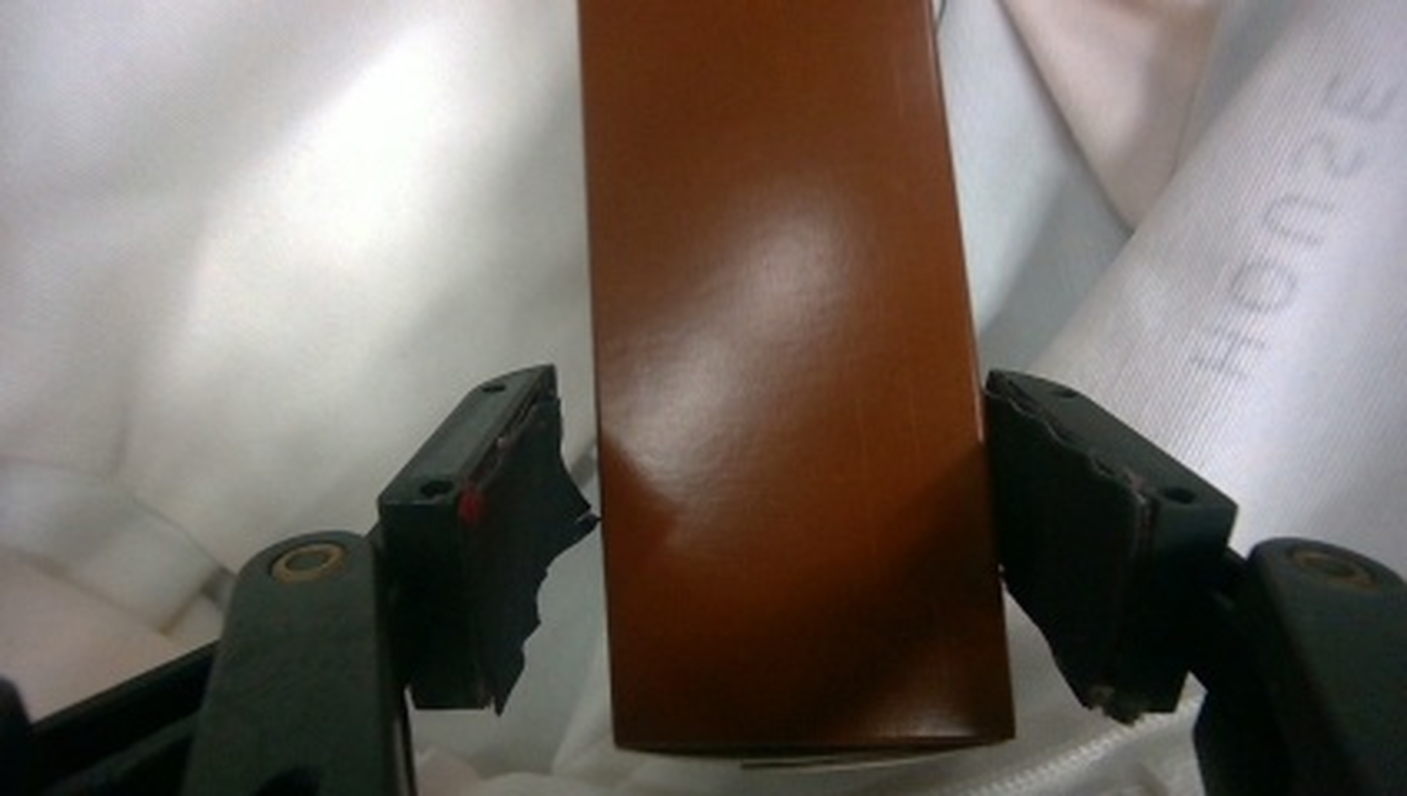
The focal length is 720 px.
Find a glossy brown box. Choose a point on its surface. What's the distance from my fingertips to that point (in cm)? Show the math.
Where the fingertips would meet: at (765, 446), depth ≈ 11.4 cm
Glossy brown box: at (808, 638), depth ≈ 8.8 cm
Ahead = object depth - fingertip depth = 8.8 - 11.4 = -2.6 cm
Right of the fingertips ≈ 0.3 cm
Down from the fingertips ≈ 2.2 cm
Total distance = √(ahead² + right² + down²) = √((-2.6)² + 0.3² + 2.2²) = 3.4 cm
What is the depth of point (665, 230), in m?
0.10
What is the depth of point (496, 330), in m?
0.16
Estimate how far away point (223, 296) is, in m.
0.15
